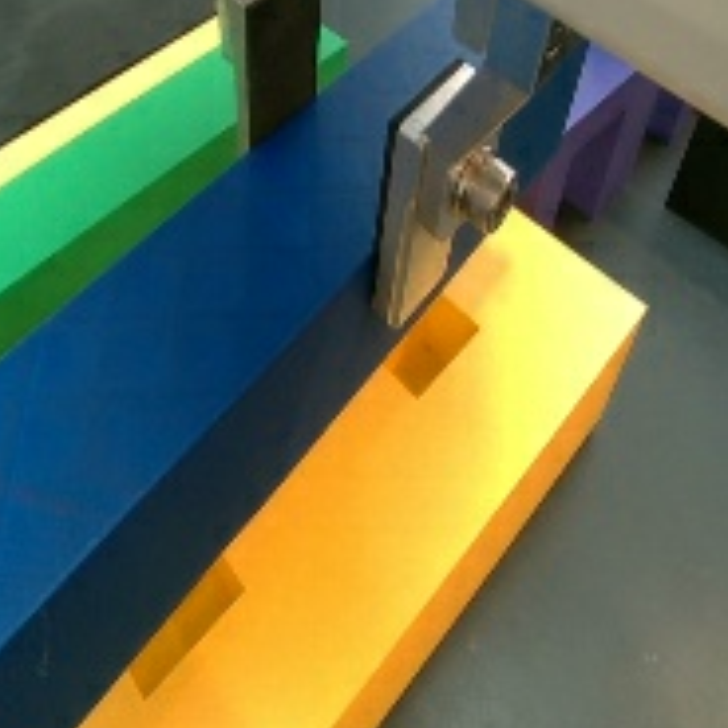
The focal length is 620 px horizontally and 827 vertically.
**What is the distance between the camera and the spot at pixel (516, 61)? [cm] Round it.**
About 11 cm.

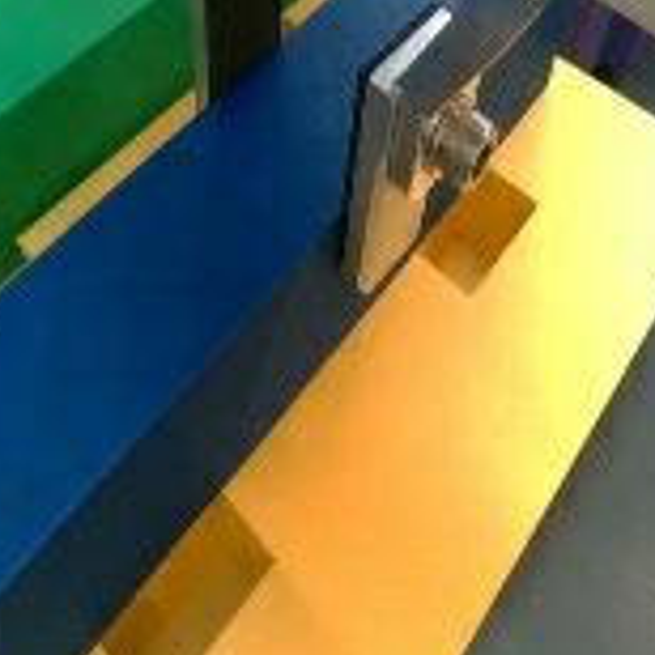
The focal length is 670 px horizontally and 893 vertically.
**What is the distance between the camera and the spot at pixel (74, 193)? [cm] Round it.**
About 18 cm.

